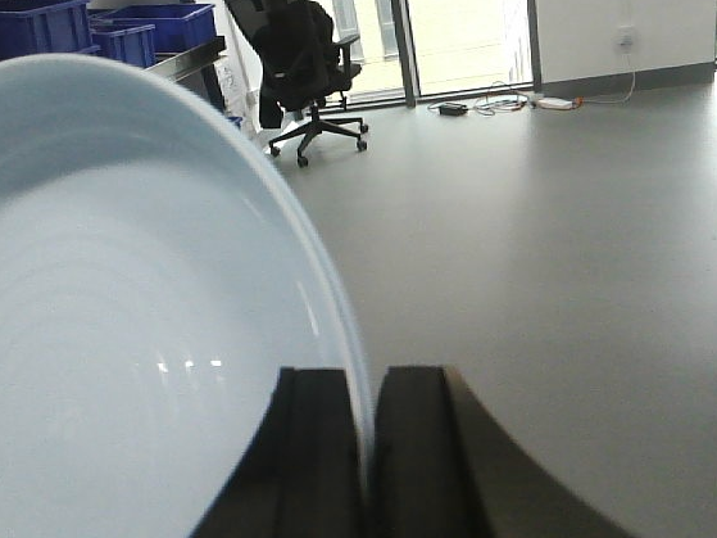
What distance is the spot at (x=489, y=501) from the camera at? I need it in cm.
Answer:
approximately 7.6 cm
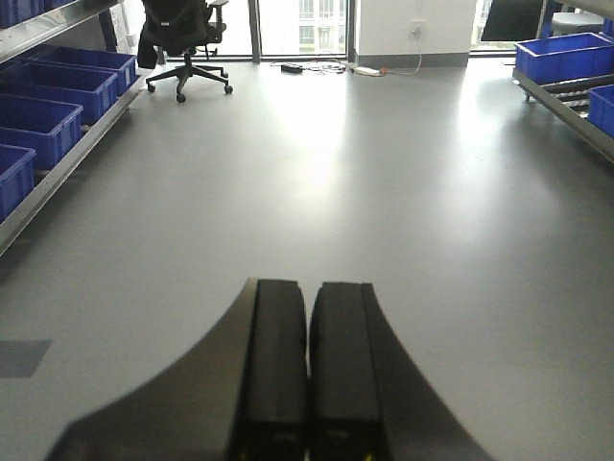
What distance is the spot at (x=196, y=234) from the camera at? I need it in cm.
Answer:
approximately 187.1 cm
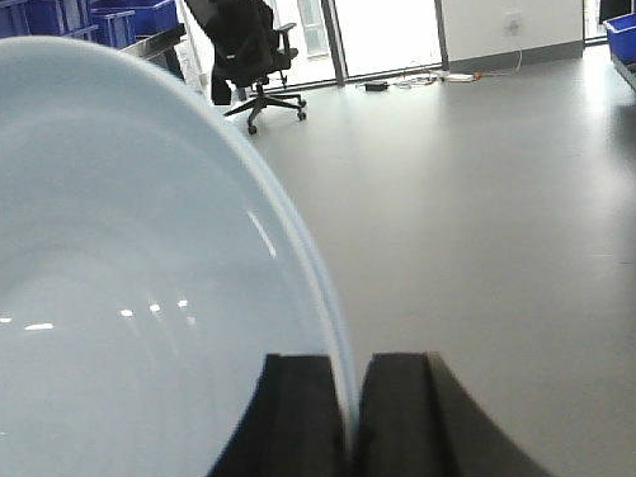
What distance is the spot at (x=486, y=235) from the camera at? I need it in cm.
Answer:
approximately 223.6 cm
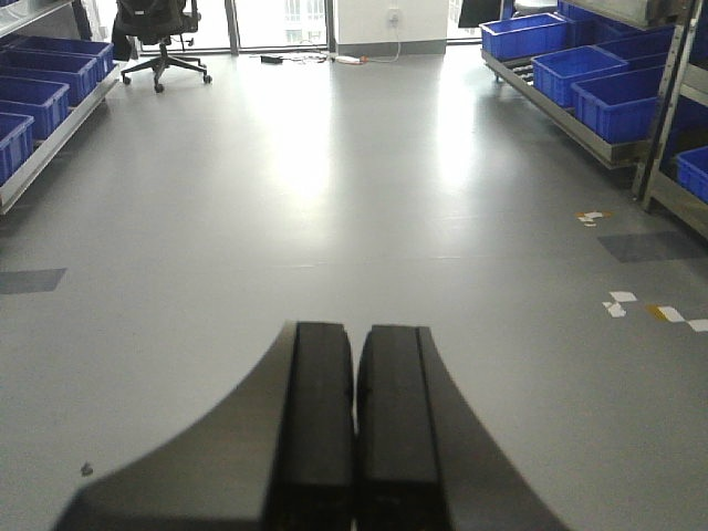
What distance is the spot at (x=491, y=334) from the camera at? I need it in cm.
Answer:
approximately 155.6 cm
